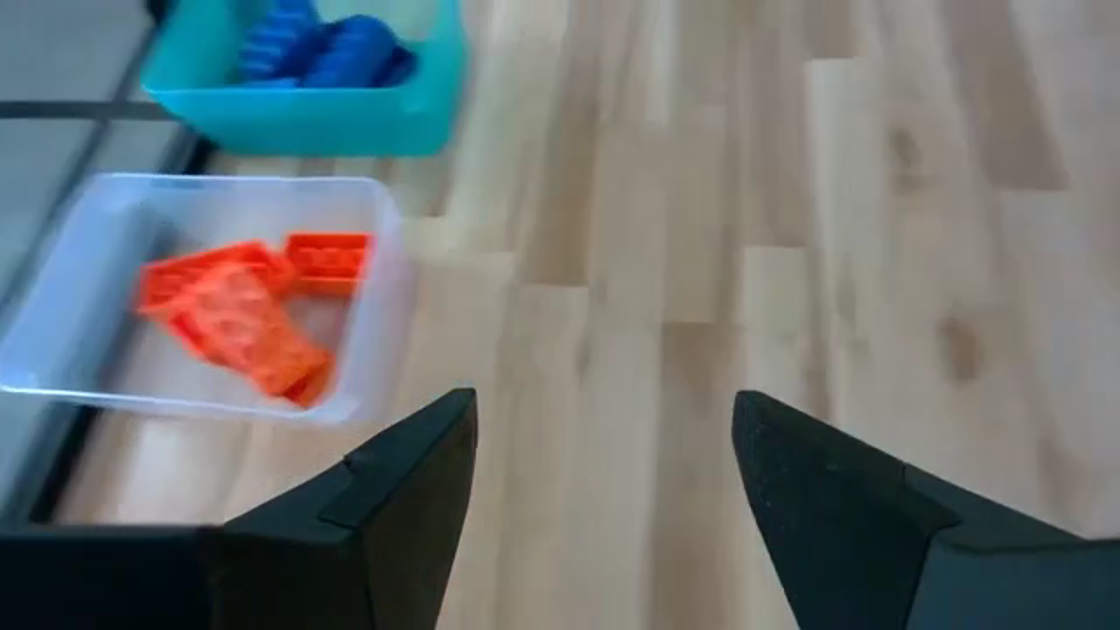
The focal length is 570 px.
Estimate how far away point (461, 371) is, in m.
0.310
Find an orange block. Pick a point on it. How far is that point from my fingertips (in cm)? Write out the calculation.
Where the fingertips would meet: pixel (616, 419), depth ≈ 11.0 cm
Orange block: pixel (324, 254), depth ≈ 32.5 cm
Ahead = object depth − fingertip depth = 32.5 − 11.0 = 21.5 cm
Right of the fingertips ≈ -14.8 cm
Down from the fingertips ≈ -5.7 cm
Total distance = √(ahead² + right² + down²) = √(21.5² + (-14.8)² + (-5.7)²) = 26.7 cm
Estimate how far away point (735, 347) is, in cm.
29.6
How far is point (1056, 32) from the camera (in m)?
0.350
